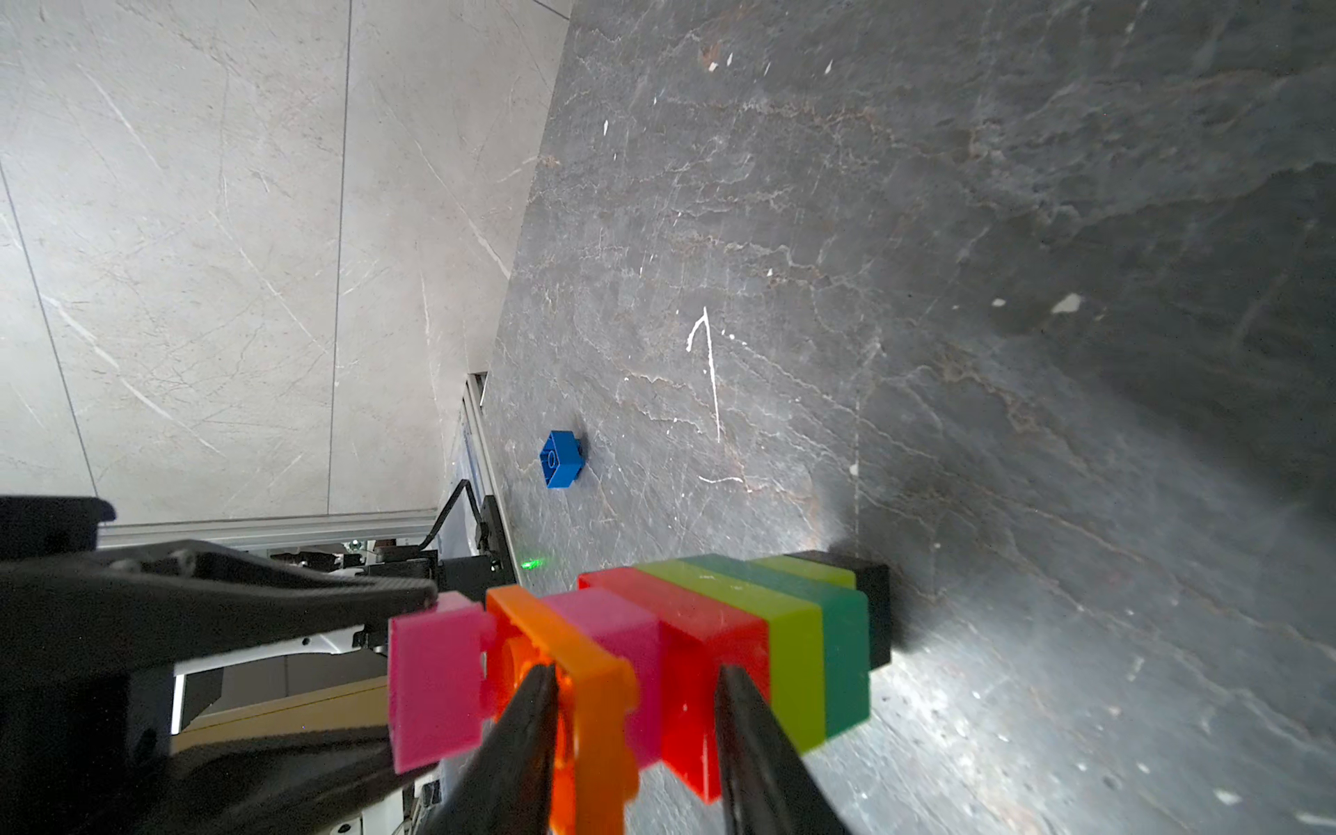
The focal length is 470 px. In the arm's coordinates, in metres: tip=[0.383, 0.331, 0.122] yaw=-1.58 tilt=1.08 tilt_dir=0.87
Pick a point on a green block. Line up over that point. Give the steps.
Green block: pixel (788, 637)
Where the gripper would land: (648, 685)
Error right in the picture ≈ -0.001 m
Error up in the picture ≈ 0.002 m
Picture right, in the arm's axes = (cos(yaw), sin(yaw)) = (cos(-1.58), sin(-1.58)) = (-0.009, -1.000)
Picture up, in the arm's axes = (-sin(yaw), cos(yaw)) = (1.000, -0.009)
Move = error right × picture right + error up × picture up = -0.001 × (-0.009, -1.000) + 0.002 × (1.000, -0.009) = (0.002, 0.001) m
Target = tip + move = (0.383, 0.331) + (0.002, 0.001) = (0.385, 0.332) m
Length of the move = √(0.002² + 0.001²) = 0.002 m
Lined up before moving (within 0.02 m)? 0.002 < 0.02, so yes
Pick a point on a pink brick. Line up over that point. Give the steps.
Pink brick: pixel (434, 687)
Where the gripper would land: (648, 685)
Error right in the picture ≈ -0.054 m
Error up in the picture ≈ -0.010 m
Picture right, in the arm's axes = (cos(yaw), sin(yaw)) = (cos(-1.58), sin(-1.58)) = (-0.009, -1.000)
Picture up, in the arm's axes = (-sin(yaw), cos(yaw)) = (1.000, -0.009)
Move = error right × picture right + error up × picture up = -0.054 × (-0.009, -1.000) + (-0.010) × (1.000, -0.009) = (-0.010, 0.054) m
Target = tip + move = (0.383, 0.331) + (-0.010, 0.054) = (0.373, 0.385) m
Length of the move = √((-0.010)² + 0.054²) = 0.055 m
Lined up before moving (within 0.02 m)? 0.055 ≥ 0.02, so no
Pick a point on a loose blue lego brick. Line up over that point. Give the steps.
Loose blue lego brick: pixel (561, 460)
Where the gripper would land: (648, 685)
Error right in the picture ≈ -0.255 m
Error up in the picture ≈ 0.057 m
Picture right, in the arm's axes = (cos(yaw), sin(yaw)) = (cos(-1.58), sin(-1.58)) = (-0.009, -1.000)
Picture up, in the arm's axes = (-sin(yaw), cos(yaw)) = (1.000, -0.009)
Move = error right × picture right + error up × picture up = -0.255 × (-0.009, -1.000) + 0.057 × (1.000, -0.009) = (0.059, 0.254) m
Target = tip + move = (0.383, 0.331) + (0.059, 0.254) = (0.442, 0.585) m
Length of the move = √(0.059² + 0.254²) = 0.261 m
Lined up before moving (within 0.02 m)? 0.261 ≥ 0.02, so no
